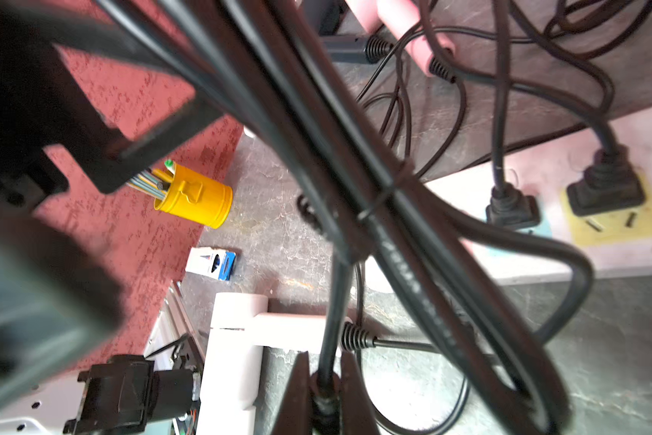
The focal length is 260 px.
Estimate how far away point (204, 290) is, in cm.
51.2
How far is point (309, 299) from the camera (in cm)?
30.7
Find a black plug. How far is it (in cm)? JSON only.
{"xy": [608, 189], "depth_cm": 12.3}
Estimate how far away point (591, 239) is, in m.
0.14
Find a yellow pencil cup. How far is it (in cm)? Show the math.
Location: (199, 199)
Opposite edges: (186, 218), (204, 176)
Size in pixels = √((204 − 186)² + (218 − 176)²) = 46 px
Physical size ≈ 8.4 cm
Depth = focal length × physical size / size in pixels = 260 × 8.4 / 46 = 47.5 cm
